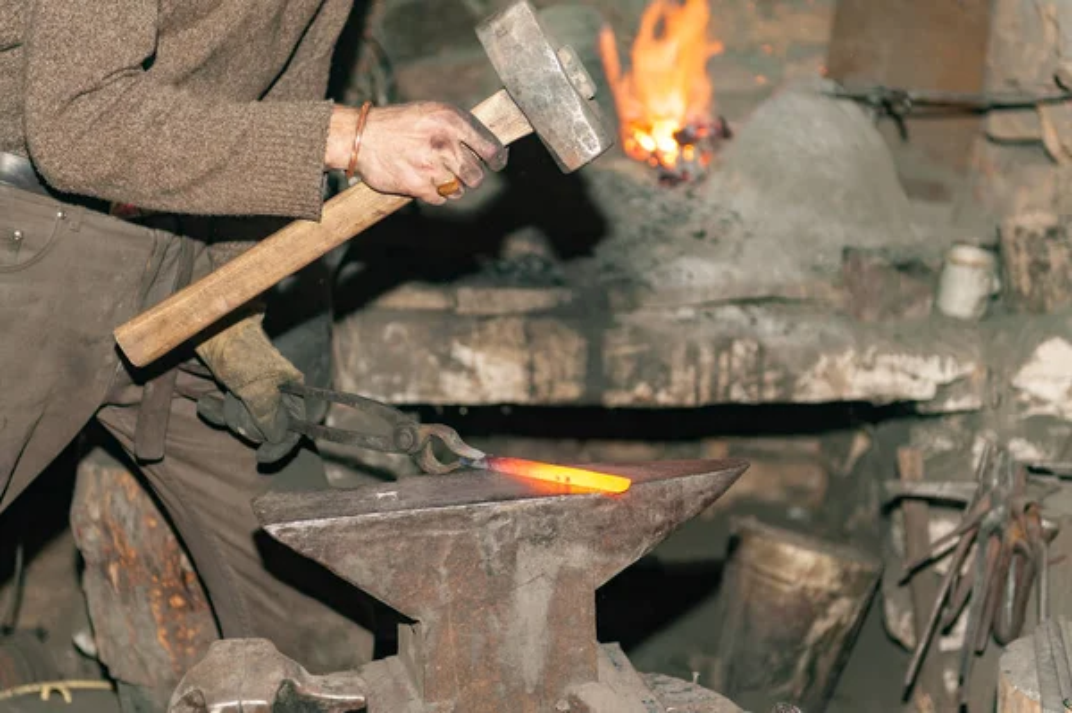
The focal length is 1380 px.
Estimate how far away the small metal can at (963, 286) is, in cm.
410.5
